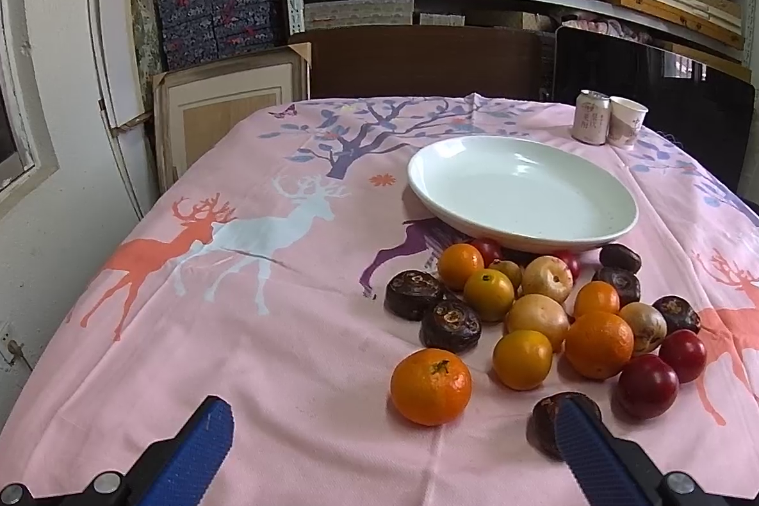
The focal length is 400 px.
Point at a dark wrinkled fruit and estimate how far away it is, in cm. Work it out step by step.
Pixel: (411, 292)
Endpoints: (393, 312), (429, 274)
Size in the image = √((429 − 393)² + (312 − 274)²) = 52 px
Real size ≈ 3.9 cm
Depth = focal length × real size / size in the image = 400 × 3.9 / 52 = 30.0 cm
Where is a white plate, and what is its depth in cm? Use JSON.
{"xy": [532, 196], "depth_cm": 42.2}
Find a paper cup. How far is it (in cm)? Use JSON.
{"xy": [628, 115], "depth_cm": 54.4}
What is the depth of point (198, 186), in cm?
46.8
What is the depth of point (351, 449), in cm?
20.5
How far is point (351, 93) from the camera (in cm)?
128.4
